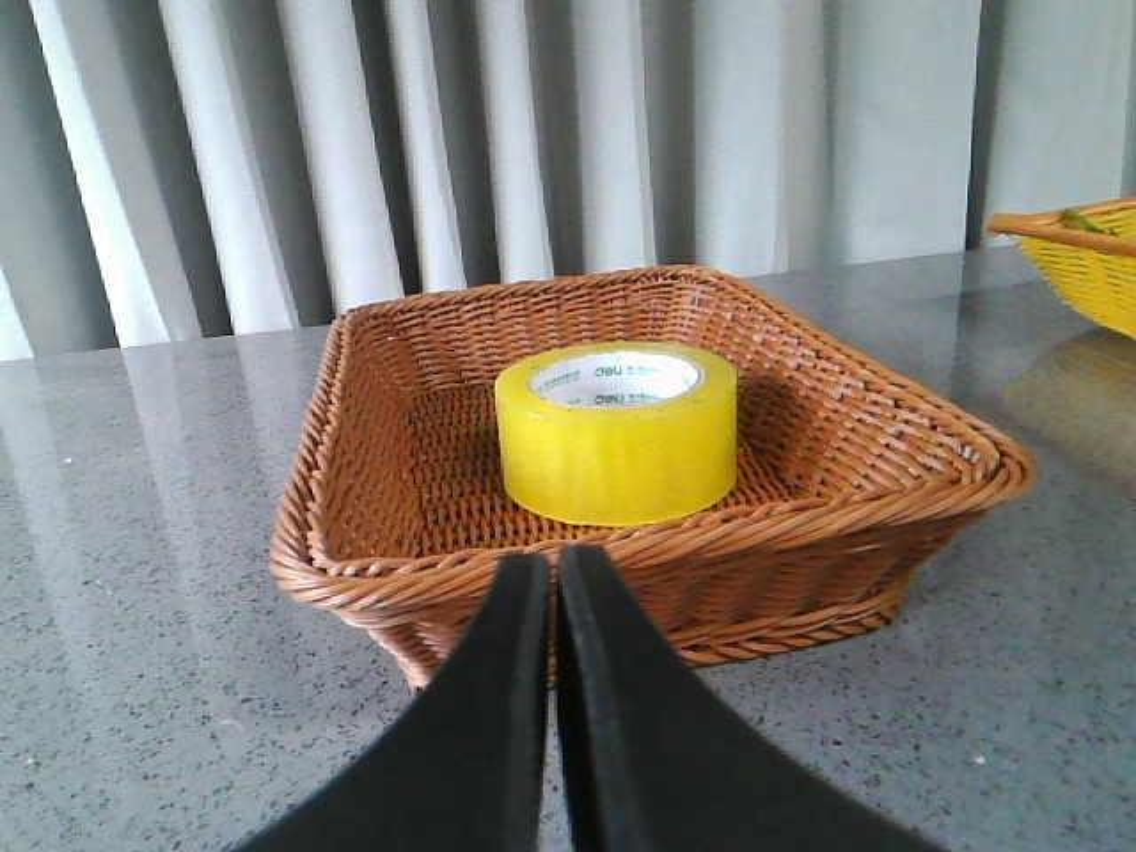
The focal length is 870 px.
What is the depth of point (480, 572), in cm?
23.4
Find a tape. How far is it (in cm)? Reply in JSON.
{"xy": [616, 433], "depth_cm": 34.8}
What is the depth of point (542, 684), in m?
0.089
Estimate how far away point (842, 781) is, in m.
0.246
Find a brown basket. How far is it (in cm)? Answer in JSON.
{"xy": [861, 469], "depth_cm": 34.9}
